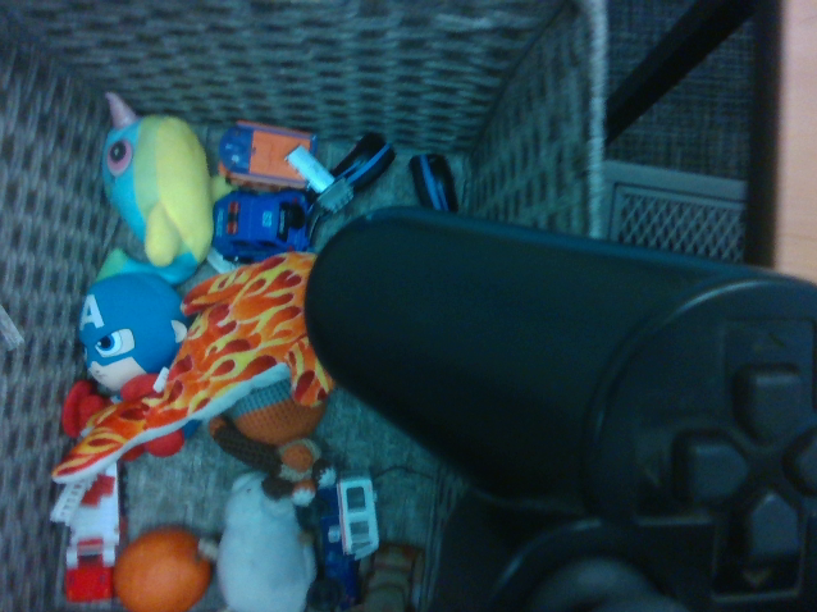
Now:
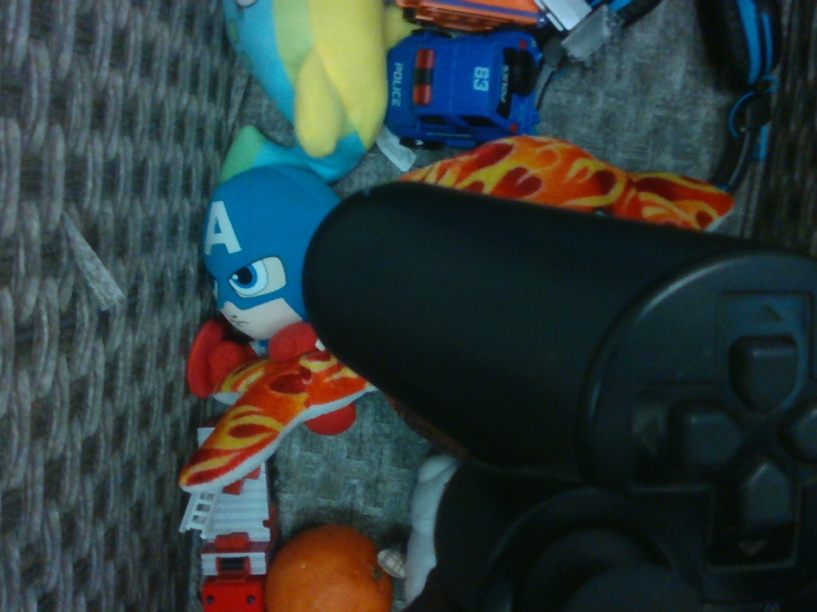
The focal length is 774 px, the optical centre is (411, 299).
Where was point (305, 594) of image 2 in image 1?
[141, 575]
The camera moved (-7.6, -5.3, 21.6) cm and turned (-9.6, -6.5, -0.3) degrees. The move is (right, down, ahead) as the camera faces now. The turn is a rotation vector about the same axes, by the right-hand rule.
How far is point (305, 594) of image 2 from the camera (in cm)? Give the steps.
Same point in image 1: (141, 575)
Lens distortion: small
Corrected for the turn = (141, 575) rotated by (9.6, 6.5, 0.3) degrees = (244, 428)
Shift in y = 428 - 594 = -166 px
Pixels from centre = 428 - 299 = 129 px
Depth = (focal length × move down - pixels from centre × move ahead) / shift = (774 × (-5.3) - 129 × 21.6) / (-166) = (-4102.2 - 2786.4) / (-166) = -6888.6 / (-166) = 41.5 cm
